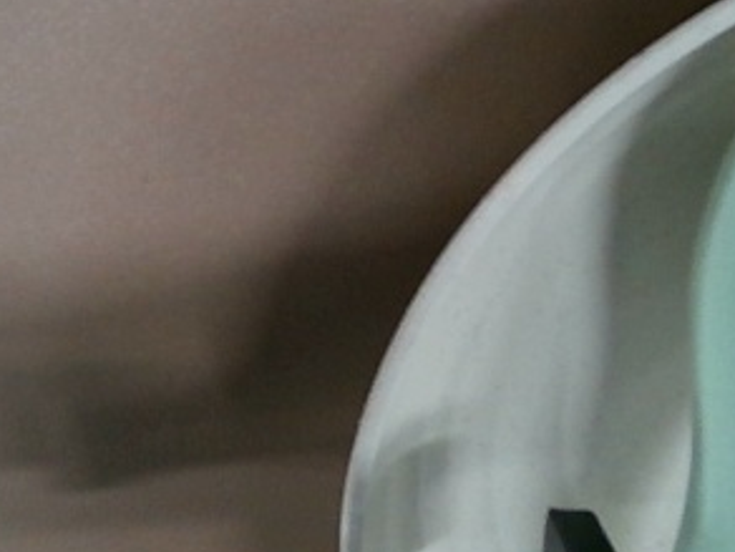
foreground pick, the point at x=381, y=351 vs the point at x=44, y=69 = point at x=44, y=69
farther from lens, the point at x=670, y=341 or the point at x=373, y=26 = point at x=670, y=341
the point at x=695, y=258 depth from viewpoint (centimeters) = 14.5
distance camera to the point at x=174, y=344 (centimeters) = 16.1
